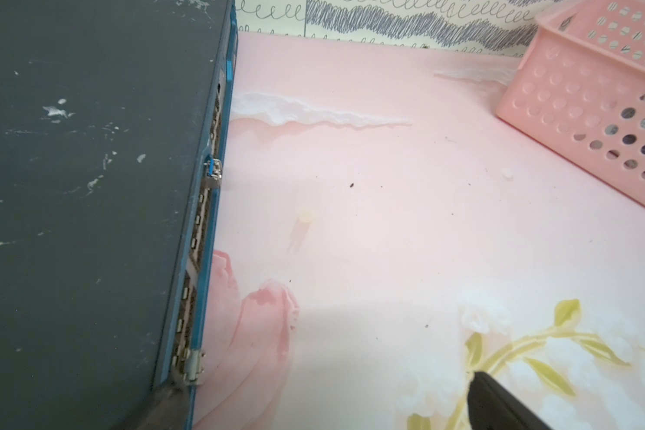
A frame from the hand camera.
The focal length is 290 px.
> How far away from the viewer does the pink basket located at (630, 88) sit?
Approx. 0.230 m.
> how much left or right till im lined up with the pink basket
0.238 m to the right.
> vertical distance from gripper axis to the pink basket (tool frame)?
0.073 m up.
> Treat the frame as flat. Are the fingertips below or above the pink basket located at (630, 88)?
Below.
